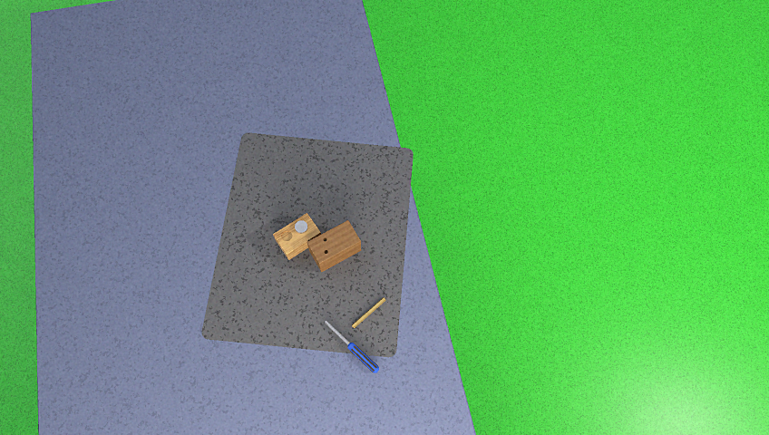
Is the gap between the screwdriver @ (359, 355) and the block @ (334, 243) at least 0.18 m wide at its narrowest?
nope
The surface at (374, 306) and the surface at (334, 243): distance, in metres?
approx. 0.14 m
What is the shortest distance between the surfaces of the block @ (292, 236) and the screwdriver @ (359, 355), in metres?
approx. 0.14 m
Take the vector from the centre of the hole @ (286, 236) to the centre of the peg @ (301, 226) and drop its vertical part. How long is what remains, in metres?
approx. 0.03 m
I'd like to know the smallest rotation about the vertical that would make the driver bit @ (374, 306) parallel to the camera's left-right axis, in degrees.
approx. 42°
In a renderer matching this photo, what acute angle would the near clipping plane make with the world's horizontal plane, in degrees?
approx. 21°
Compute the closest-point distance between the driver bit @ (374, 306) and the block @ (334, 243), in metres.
approx. 0.10 m
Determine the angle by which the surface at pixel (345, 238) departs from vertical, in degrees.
approx. 90°
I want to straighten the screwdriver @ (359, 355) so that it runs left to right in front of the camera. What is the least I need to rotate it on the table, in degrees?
approx. 43°
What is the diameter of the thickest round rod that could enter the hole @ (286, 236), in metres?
approx. 0.02 m
